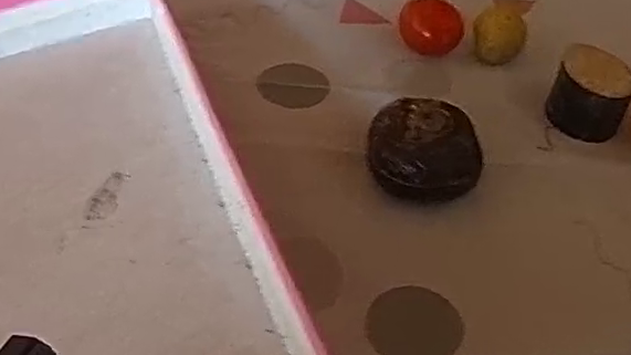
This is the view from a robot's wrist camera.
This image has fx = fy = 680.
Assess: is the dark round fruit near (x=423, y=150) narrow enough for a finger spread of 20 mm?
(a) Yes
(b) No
b
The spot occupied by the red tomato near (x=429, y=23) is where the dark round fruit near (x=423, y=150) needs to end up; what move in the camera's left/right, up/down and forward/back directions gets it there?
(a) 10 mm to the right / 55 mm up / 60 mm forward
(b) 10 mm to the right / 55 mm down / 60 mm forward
a
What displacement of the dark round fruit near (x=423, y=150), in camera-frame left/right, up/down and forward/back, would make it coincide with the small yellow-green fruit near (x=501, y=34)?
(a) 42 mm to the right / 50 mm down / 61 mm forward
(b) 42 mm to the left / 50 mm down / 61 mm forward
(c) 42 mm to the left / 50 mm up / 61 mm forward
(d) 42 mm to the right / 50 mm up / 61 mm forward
d
